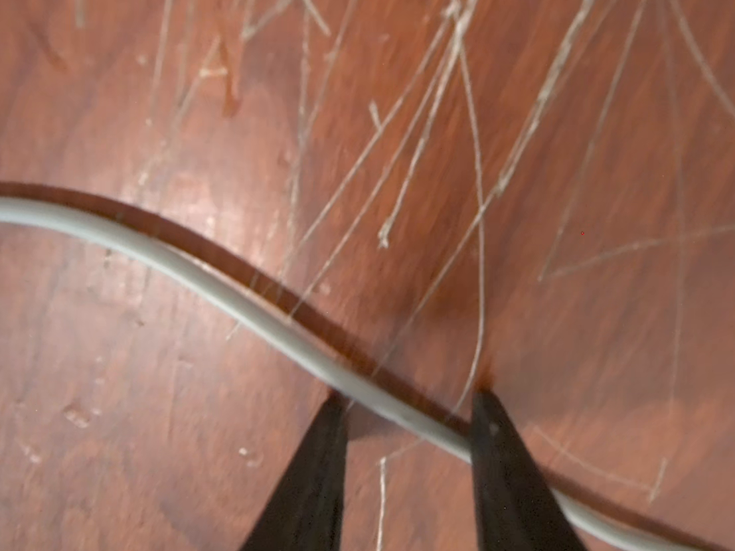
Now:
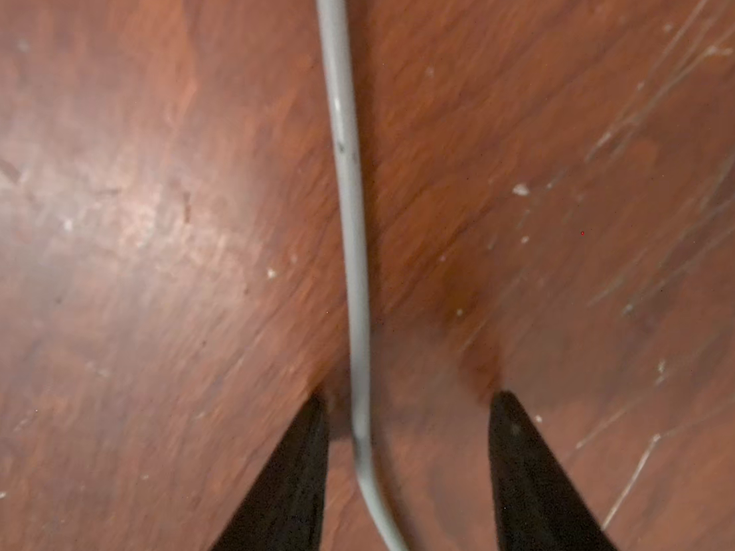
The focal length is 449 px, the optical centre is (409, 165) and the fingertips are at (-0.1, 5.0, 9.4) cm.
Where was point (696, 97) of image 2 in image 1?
[216, 123]
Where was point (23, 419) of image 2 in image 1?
out of view
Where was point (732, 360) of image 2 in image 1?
[422, 378]
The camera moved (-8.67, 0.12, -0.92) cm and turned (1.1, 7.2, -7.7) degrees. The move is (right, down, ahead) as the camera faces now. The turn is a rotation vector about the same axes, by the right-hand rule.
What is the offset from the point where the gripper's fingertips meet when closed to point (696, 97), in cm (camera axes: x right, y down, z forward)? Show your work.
Same point in image 1: (216, 123)
Lens distortion: small
Without the rotation = (216, 123) rotated by (-1.1, -7.2, 7.7) degrees = (153, 98)
Parallax in x = 153 - 696 = -543 px
Pixels from centre = 153 - 409 = -256 px
Depth = (focal length * move right - pixels from centre * move ahead) / parallax = (449 * (-8.67) - (-256) * (-0.92)) / (-543) = (-3892.83 - 235.52) / (-543) = -4128.35 / (-543) = 7.6 cm
Right of the camera = (x - centre x) * depth / focal length = (696 - 409) * 7.6 / 449 = 4.9 cm
Down from the camera = (y - centre y) * depth / focal length = (97 - 165) * 7.6 / 449 = -1.2 cm
Offset = (right, down, depth) - fingertips = (4.9, -1.2, 7.6) - (-0.1, 5.0, 9.4) = (5.0, -6.2, -1.8) cm
Between the fingers? no
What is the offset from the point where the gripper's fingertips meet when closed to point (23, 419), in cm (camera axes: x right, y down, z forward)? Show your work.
Same point in image 1: out of view, so can't triangulate
Depth: about 9.0 cm
Right of the camera: about -7.8 cm
Down from the camera: about 4.8 cm
Offset = (right, down, depth) - fingertips = (-7.8, 4.8, 9.0) - (-0.1, 5.0, 9.4) = (-7.7, -0.2, -0.4) cm
Between the fingers? no
